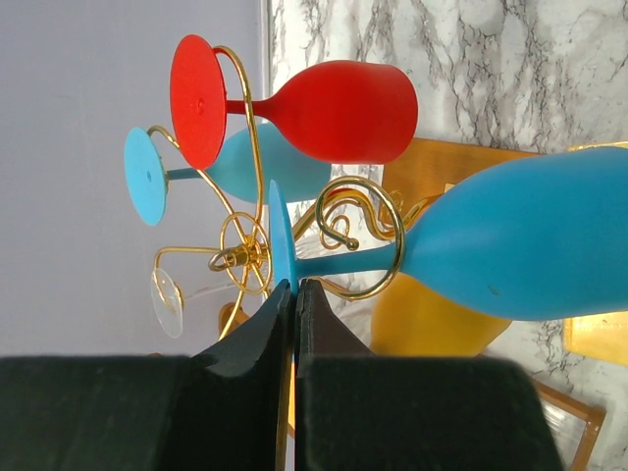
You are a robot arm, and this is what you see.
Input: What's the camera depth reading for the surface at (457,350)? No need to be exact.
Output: Estimated at 23cm.
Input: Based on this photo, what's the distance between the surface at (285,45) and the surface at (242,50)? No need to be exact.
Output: They're about 9cm apart.
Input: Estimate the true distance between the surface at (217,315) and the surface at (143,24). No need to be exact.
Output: The distance is about 52cm.
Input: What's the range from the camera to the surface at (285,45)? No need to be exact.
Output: Looks like 65cm.
